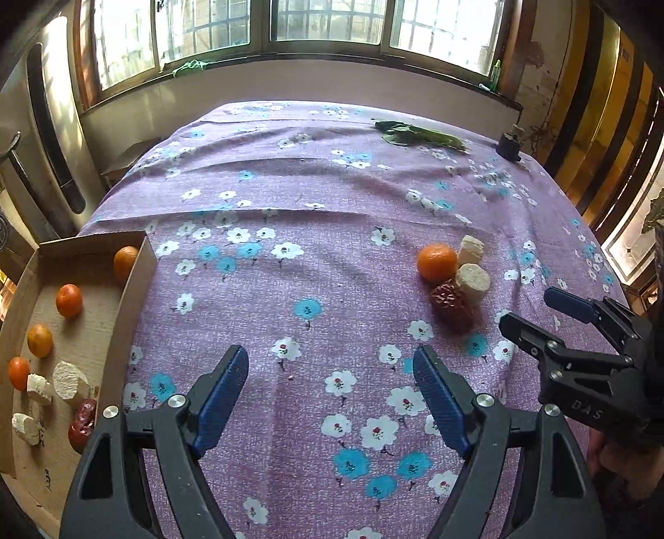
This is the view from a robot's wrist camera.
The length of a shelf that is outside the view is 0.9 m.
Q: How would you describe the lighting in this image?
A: Bright daylight enters through the windows at the back, which appear overexposed in places.
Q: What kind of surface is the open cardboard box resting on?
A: It rests on a table covered with a purple cloth that has a floral pattern.
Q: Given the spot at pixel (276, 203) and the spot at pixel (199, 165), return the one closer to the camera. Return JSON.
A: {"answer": "spot at pixel (276, 203)"}
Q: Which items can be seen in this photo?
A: Small orange fruits, wrinkled dark red date-like fruits, pale cylindrical pieces, an open cardboard box, green leaves and black gripper parts are visible.
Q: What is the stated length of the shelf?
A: 0.9 m
